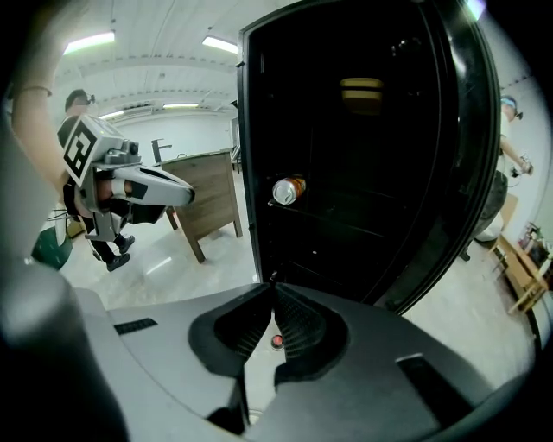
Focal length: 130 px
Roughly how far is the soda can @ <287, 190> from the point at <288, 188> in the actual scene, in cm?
0.5
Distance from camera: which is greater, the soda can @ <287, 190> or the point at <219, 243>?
point at <219, 243>
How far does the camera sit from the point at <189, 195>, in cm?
13.1
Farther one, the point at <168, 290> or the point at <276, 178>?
point at <168, 290>
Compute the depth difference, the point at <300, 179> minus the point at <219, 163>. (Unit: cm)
-49.2
